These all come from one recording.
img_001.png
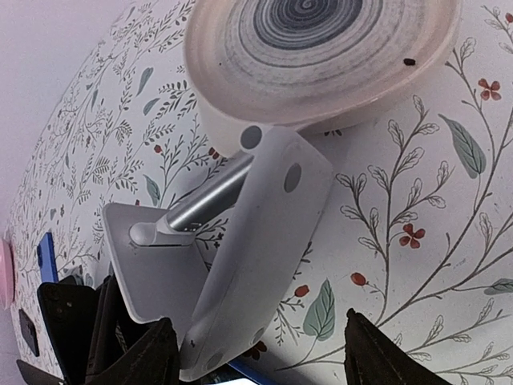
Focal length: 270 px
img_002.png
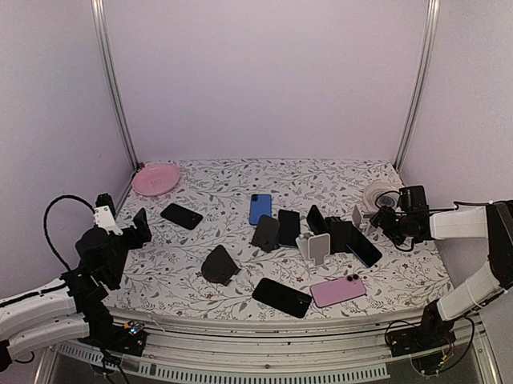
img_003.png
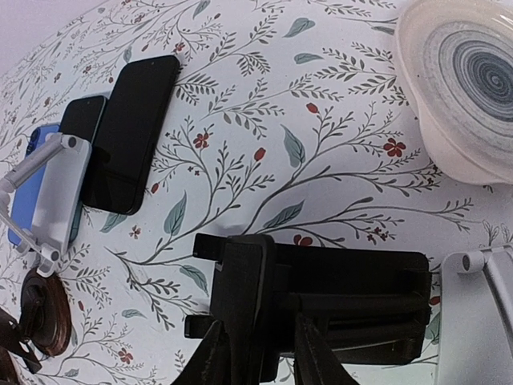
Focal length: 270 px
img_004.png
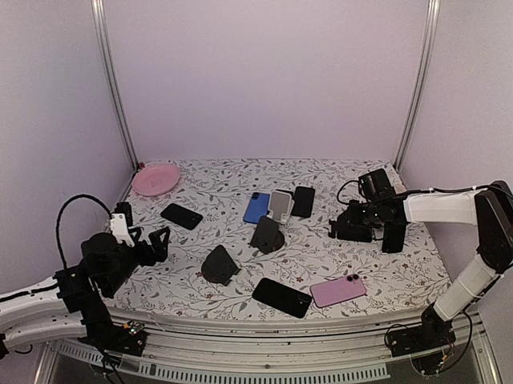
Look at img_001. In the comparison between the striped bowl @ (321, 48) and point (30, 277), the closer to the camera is the striped bowl @ (321, 48).
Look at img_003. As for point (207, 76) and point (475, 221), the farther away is point (207, 76).
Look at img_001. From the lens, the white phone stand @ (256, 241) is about nine centimetres away.
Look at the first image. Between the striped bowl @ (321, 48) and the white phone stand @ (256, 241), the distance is eleven centimetres.
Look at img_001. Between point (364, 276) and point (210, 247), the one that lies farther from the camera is point (210, 247).
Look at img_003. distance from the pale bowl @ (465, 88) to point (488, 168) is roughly seven centimetres
